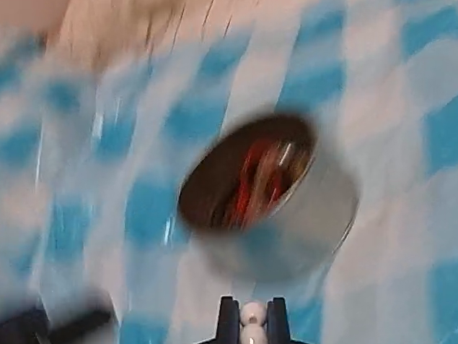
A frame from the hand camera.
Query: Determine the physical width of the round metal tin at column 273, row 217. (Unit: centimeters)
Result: 8.2 cm
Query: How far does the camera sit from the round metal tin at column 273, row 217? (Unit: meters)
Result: 0.205 m
